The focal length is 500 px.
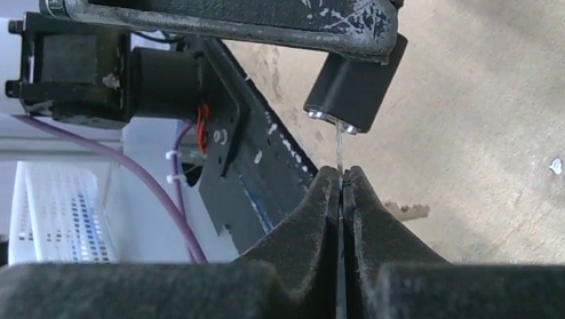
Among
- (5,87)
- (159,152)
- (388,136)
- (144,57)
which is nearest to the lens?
(388,136)

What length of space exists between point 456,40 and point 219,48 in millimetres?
287

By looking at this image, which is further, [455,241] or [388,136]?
[388,136]

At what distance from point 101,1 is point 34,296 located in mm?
105

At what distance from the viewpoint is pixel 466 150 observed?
0.208 m

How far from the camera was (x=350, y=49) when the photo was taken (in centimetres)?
13.1

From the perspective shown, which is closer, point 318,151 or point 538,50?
point 538,50

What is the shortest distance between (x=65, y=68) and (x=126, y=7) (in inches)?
11.22

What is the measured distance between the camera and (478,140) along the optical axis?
20.2cm

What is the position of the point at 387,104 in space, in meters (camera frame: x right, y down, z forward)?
(0.055, -0.029, 0.254)

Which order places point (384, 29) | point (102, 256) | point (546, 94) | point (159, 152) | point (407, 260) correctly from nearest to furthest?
point (407, 260) → point (384, 29) → point (546, 94) → point (159, 152) → point (102, 256)

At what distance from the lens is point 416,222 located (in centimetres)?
23.5

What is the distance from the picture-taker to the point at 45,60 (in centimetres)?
38.5

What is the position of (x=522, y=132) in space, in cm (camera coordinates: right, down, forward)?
(9.3, -1.0, 18.2)

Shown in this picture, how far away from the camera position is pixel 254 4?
5.11 inches

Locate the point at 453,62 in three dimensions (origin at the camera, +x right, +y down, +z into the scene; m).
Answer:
(0.077, -0.044, 0.213)

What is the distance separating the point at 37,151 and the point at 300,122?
0.548m

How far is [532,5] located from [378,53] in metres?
0.089

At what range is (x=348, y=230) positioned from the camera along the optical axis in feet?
0.320

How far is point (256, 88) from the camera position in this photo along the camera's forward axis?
0.396 metres

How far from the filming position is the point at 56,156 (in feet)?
2.527

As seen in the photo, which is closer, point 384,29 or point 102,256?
point 384,29

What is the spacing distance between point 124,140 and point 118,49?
1.243ft
